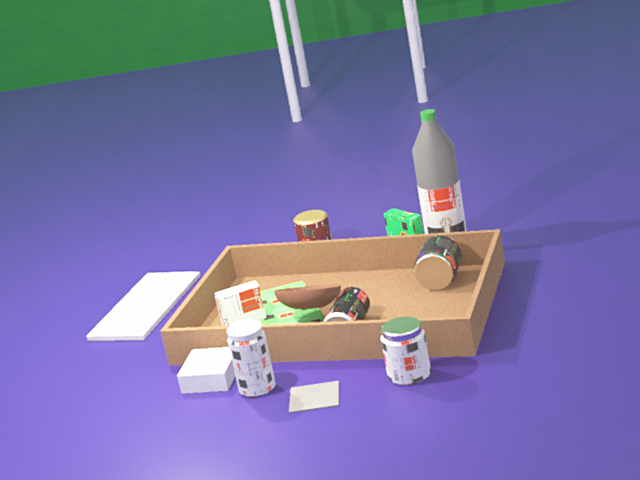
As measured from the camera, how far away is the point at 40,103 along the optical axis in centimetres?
467.6

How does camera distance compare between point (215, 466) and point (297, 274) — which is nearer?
point (215, 466)

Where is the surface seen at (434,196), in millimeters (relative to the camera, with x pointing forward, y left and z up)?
(2717, -239, 91)

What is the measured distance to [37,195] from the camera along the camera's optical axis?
3.673 meters

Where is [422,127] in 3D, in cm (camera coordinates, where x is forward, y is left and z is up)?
(269.6, -21.2, 23.3)

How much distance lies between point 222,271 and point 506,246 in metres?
0.606

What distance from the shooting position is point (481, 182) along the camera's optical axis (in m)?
3.146

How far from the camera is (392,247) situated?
8.955ft

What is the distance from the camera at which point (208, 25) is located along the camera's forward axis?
4.811 meters

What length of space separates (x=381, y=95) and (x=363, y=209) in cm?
95.8

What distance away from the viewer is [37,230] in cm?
339.4

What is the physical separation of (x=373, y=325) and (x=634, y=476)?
615mm

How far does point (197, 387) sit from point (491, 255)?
2.064ft

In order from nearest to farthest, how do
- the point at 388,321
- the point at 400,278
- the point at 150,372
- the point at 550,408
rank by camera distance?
1. the point at 550,408
2. the point at 388,321
3. the point at 150,372
4. the point at 400,278

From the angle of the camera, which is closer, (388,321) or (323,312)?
(388,321)

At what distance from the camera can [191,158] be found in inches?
147.28

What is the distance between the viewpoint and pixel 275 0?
3.760 m

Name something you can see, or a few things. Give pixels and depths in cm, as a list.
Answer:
- bowl (307, 297): 247.0 cm
- jar (250, 358): 230.3 cm
